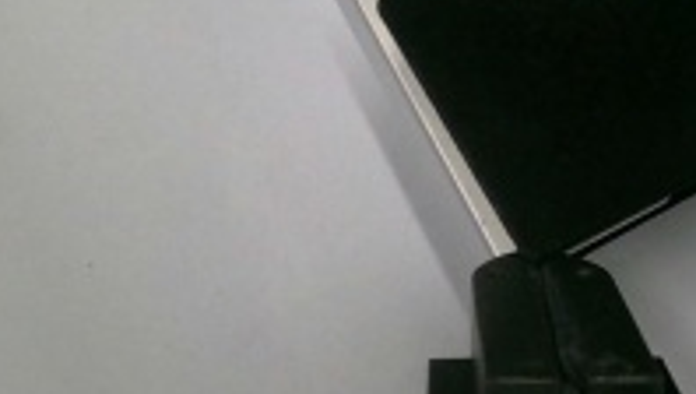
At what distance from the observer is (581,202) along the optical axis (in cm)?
9.5

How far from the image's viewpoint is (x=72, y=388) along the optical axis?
13.5 cm

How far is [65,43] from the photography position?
15.3 cm

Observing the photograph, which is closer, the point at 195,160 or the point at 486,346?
the point at 486,346

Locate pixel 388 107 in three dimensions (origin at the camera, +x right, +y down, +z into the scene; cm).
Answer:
(0.7, -1.5, 13.3)

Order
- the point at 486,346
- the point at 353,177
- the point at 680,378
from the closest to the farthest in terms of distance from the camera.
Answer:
the point at 486,346 < the point at 680,378 < the point at 353,177

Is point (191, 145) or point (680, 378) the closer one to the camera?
point (680, 378)

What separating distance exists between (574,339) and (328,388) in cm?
5.6

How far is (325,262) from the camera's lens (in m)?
0.129

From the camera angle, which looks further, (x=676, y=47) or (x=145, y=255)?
(x=145, y=255)

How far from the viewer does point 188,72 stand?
14.5 cm

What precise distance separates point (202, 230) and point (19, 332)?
0.036 m

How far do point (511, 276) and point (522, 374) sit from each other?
0.78 inches

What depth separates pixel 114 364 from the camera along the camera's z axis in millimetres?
134

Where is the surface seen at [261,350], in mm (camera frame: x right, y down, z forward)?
(-14, 25, 128)

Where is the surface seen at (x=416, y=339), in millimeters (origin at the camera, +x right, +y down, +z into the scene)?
(11, 23, 122)

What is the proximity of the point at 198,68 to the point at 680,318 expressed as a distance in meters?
0.094

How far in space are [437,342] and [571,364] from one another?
0.048 m

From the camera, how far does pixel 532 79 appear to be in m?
0.106

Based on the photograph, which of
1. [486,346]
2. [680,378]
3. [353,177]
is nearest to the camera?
[486,346]

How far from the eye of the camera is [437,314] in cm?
12.2

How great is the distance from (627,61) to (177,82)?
79mm

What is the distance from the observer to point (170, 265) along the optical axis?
136mm
